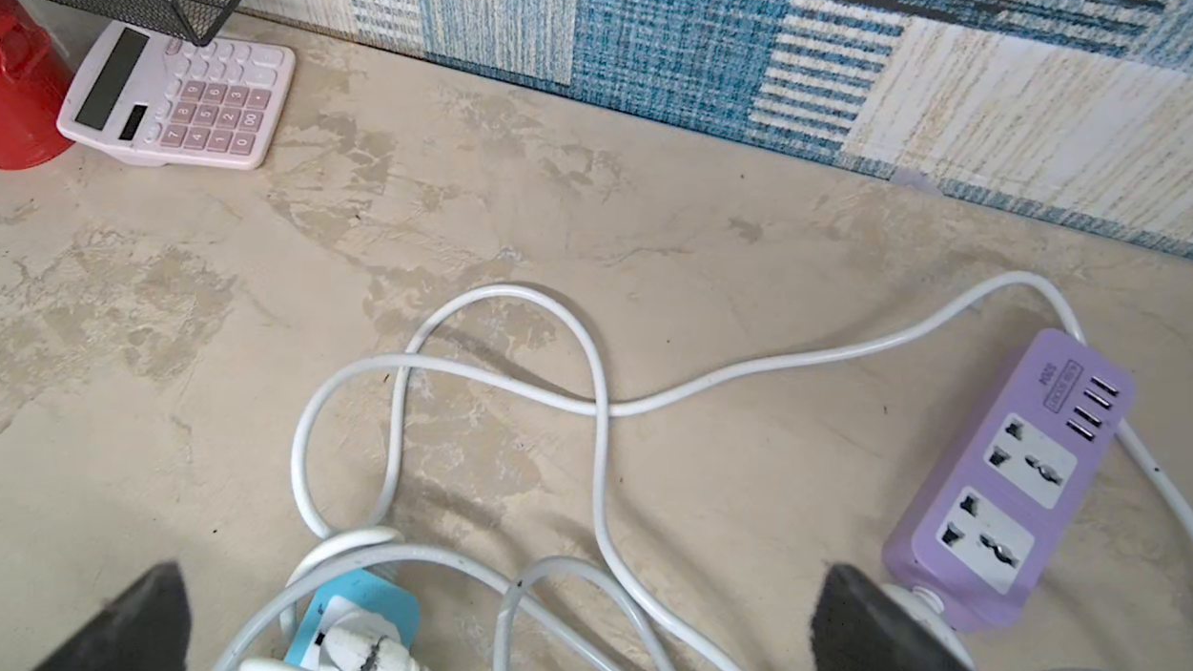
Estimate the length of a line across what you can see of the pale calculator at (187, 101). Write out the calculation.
Actual span ≈ 15.2 cm
Edge pixels: (71, 85), (279, 115)
Span in pixels = √((279 − 71)² + (115 − 85)²) = 210 px
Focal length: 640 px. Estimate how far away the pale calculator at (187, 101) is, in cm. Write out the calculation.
Depth = focal length × actual span / span in pixels = 640 × 15.2 / 210 = 46.3 cm
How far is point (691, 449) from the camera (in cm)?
36.9
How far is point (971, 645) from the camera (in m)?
0.315
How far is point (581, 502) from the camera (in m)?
0.358
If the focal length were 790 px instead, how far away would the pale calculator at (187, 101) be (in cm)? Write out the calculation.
Depth = focal length × actual span / span in pixels = 790 × 15.2 / 210 = 57.2 cm
